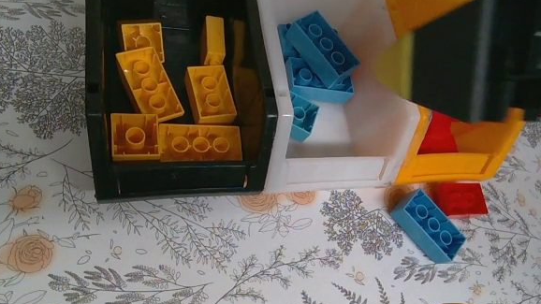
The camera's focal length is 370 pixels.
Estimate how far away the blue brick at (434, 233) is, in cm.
33.2
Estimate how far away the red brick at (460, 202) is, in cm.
35.8
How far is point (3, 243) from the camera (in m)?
0.246
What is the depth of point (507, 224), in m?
0.384
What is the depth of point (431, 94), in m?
0.188
